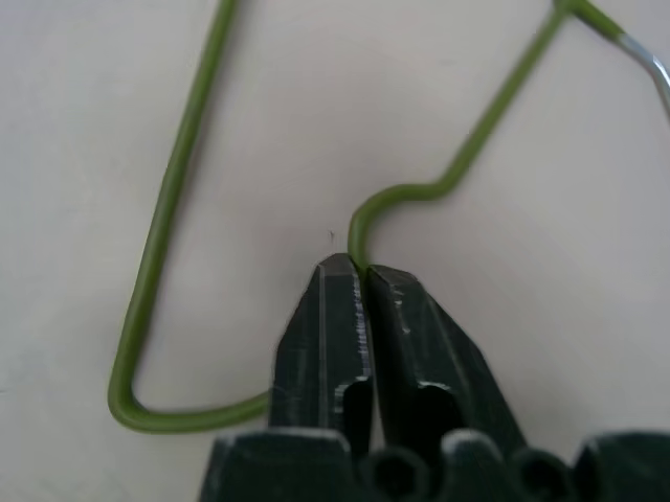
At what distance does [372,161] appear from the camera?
114 millimetres

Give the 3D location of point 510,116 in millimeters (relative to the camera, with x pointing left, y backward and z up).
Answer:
(-54, -122, 40)

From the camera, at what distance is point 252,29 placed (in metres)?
0.114

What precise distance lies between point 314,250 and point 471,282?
0.139 feet

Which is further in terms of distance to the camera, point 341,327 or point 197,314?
point 197,314

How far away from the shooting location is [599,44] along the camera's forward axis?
5.25 inches

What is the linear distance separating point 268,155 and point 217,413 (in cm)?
6.5

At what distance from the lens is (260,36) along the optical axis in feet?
0.376

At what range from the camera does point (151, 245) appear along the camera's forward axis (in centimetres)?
10.0

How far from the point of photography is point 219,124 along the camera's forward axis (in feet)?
0.358

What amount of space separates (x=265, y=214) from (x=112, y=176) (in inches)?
1.55

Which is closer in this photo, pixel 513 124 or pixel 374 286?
pixel 374 286

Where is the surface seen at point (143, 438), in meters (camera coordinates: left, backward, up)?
(0.041, -0.091, -0.042)

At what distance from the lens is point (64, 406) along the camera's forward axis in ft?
0.300

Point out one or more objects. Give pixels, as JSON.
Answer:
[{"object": "wire hanger", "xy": [173, 208]}]

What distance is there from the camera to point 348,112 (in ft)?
0.379

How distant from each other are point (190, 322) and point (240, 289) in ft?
0.046
